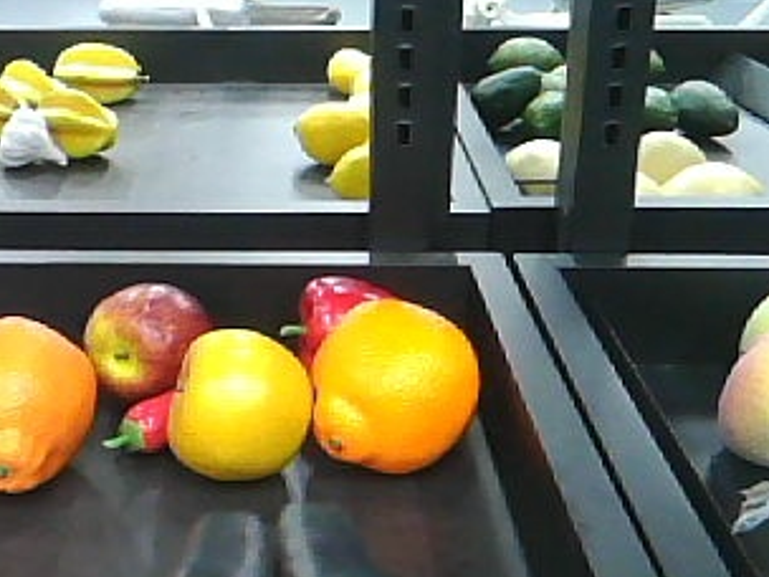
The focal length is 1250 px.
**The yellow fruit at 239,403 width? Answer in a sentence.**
From the image, the width of the yellow fruit at 239,403 is estimated at 7.4 centimeters.

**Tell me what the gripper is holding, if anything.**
nothing visible

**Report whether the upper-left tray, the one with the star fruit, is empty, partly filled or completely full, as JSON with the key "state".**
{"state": "partly filled"}

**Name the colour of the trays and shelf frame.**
black

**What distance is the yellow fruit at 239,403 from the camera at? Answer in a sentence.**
The yellow fruit at 239,403 sits 65.7 centimeters from the camera.

